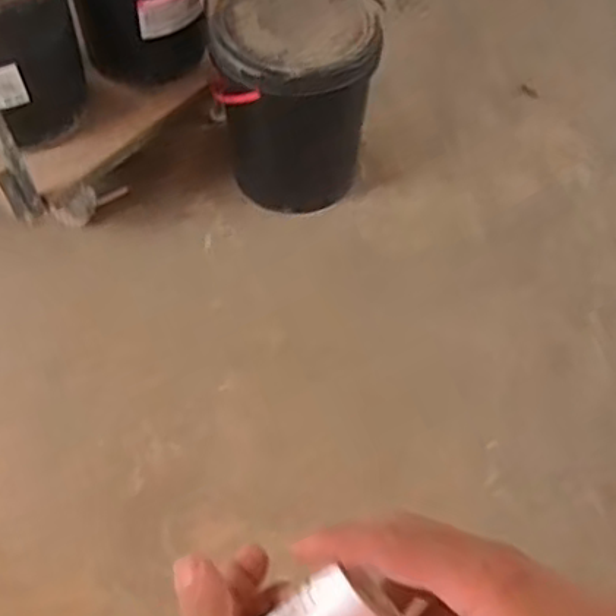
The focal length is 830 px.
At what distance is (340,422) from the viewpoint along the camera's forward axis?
1509 mm

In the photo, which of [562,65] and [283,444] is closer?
[283,444]

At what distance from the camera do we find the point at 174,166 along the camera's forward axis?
170.1 cm

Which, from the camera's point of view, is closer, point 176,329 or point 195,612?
point 195,612

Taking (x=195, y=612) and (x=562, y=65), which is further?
(x=562, y=65)

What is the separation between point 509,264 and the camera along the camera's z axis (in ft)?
4.927

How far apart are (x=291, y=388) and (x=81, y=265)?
48.8 cm

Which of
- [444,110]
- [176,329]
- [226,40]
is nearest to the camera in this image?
[226,40]

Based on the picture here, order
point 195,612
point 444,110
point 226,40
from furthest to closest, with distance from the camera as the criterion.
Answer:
point 444,110 > point 226,40 > point 195,612

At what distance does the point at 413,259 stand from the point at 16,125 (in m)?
0.772

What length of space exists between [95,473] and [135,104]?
72.3 centimetres

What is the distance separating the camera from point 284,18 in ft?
4.852

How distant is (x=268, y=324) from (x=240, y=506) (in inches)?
14.09

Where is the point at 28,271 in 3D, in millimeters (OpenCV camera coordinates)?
(-547, -72, 1602)

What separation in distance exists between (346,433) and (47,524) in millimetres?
545

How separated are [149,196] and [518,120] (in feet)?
2.464

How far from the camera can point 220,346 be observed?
1.578 m

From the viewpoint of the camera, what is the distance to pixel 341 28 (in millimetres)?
1458

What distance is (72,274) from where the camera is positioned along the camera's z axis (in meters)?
1.615

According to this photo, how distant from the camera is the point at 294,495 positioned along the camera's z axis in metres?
1.451

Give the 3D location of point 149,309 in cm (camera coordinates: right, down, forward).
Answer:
(-31.0, 0.3, 161.4)

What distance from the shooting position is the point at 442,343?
151.9 cm

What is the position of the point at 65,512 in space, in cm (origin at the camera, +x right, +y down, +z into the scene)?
(-41.9, 35.3, 140.4)
